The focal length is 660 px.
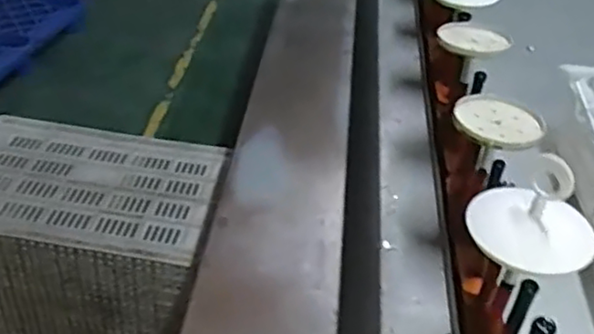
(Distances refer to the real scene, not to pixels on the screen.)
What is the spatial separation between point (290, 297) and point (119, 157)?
742 millimetres

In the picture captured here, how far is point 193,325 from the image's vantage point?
1005 millimetres

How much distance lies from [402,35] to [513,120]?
594mm

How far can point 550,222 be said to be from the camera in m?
0.65

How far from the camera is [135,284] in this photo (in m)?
1.46

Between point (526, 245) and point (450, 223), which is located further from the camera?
point (450, 223)

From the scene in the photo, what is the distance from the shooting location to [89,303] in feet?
4.99

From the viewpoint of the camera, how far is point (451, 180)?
102.2 centimetres

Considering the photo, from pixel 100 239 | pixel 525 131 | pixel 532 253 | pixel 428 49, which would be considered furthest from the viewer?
pixel 100 239

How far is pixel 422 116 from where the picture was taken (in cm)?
118.7

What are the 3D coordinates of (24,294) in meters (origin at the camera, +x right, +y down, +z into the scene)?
(-0.636, 0.297, 1.519)

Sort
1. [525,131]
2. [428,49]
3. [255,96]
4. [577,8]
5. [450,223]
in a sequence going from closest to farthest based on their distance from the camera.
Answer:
[525,131] → [450,223] → [428,49] → [255,96] → [577,8]

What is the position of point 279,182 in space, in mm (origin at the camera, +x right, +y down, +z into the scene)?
(-34, 31, 1280)

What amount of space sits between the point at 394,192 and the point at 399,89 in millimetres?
299

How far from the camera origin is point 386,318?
812 mm

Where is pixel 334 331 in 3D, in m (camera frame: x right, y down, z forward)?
(0.058, 0.257, 1.027)

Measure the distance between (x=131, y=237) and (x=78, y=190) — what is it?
20.9 centimetres

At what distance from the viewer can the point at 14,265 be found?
1.45 m

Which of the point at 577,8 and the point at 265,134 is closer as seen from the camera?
the point at 265,134

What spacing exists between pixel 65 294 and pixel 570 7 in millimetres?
1698

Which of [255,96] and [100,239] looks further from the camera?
[255,96]

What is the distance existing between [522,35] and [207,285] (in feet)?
4.92

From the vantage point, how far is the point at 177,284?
1440 millimetres
